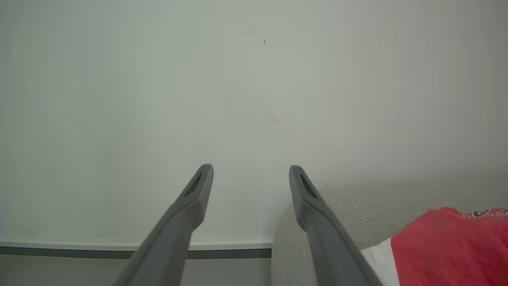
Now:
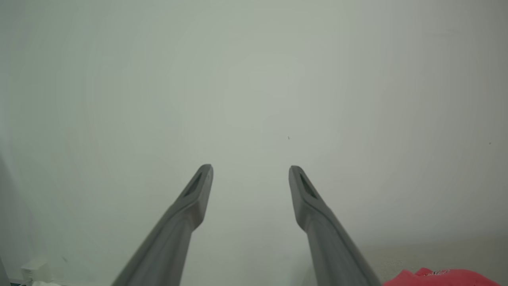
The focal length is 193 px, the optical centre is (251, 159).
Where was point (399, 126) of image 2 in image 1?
[416, 32]
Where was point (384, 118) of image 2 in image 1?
[398, 17]
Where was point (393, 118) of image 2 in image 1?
[410, 19]
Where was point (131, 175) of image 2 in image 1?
[38, 94]
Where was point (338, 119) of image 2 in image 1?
[337, 12]
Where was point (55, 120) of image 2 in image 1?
out of view
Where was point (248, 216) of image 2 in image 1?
[208, 152]
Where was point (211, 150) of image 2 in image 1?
[150, 54]
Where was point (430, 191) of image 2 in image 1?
[432, 125]
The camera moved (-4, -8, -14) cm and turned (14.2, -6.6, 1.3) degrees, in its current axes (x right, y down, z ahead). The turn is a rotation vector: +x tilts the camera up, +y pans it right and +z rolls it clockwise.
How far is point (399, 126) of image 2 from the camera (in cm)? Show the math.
Same point in image 1: (416, 32)
Lens distortion: too large to triangulate
Depth ≈ 51.0 cm
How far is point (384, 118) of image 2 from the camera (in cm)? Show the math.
Same point in image 1: (398, 17)
Lens distortion: too large to triangulate
Depth ≈ 51.2 cm
